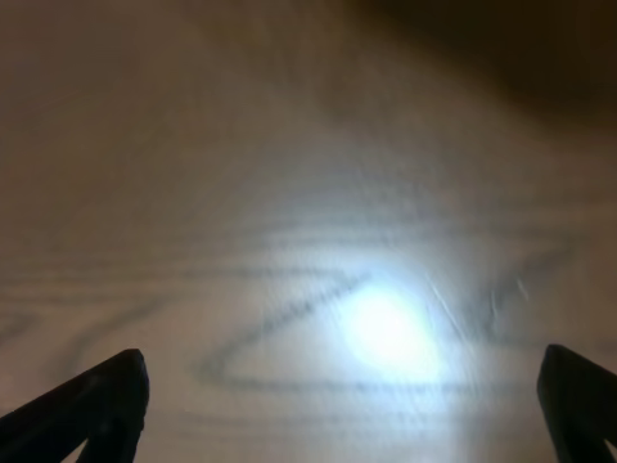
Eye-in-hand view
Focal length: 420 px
Checking: how far is the point at (x=194, y=385) from my camera right now, in centimeters?
23.5
What's the camera's distance to the point at (x=314, y=157), in centimeters?
17.9
Checking: how far is the point at (x=194, y=385) from the point at (x=532, y=223), in centimeters?
19.2
